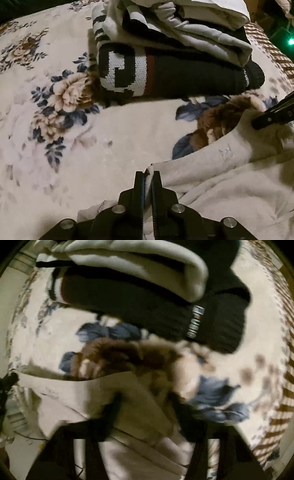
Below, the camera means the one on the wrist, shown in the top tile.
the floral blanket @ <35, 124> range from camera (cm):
21.7
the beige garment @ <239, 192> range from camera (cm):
15.8
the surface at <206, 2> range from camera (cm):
16.4
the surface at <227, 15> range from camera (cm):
19.6
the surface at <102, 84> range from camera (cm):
21.2
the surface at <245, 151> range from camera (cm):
18.2
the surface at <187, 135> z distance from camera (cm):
21.5
